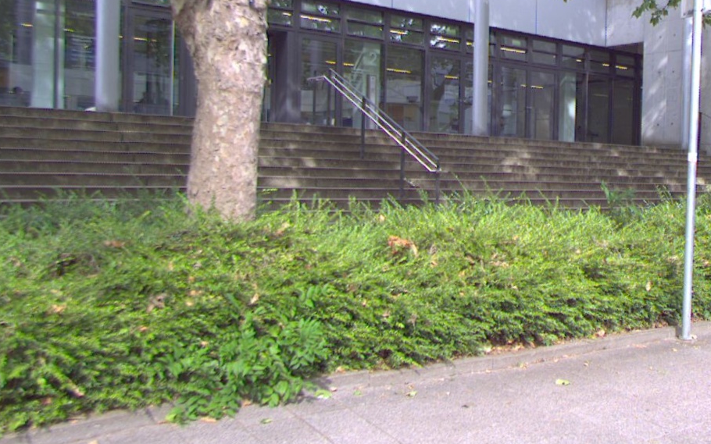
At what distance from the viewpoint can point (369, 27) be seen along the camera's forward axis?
20.6 m

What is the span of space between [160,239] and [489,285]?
7.29 ft

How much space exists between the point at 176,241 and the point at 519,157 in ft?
37.8

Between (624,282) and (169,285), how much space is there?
12.1 ft

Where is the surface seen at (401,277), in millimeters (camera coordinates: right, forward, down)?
(334, 5507, 377)

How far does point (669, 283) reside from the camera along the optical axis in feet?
21.7

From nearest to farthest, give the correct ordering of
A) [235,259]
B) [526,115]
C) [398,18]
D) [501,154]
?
[235,259] → [501,154] → [526,115] → [398,18]

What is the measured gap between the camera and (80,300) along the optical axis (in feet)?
14.7

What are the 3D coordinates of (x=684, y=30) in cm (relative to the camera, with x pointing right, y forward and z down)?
(947, 2101, -535)

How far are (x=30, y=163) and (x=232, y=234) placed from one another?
6604 millimetres

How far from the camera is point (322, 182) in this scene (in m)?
12.4

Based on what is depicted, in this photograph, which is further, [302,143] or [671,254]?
[302,143]

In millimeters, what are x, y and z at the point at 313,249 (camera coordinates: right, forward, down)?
(-251, 5186, 167)

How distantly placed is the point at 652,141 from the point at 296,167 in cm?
1378

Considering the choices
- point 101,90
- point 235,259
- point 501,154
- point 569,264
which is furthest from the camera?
point 501,154

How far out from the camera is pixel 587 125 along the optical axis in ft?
86.7

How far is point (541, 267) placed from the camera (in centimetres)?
579

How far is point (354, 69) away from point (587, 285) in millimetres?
15761

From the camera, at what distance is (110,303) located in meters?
4.55

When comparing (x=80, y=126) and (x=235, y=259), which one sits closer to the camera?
(x=235, y=259)

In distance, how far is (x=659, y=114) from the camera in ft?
71.9

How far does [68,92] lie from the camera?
54.5 ft

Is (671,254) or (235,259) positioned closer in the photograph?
(235,259)
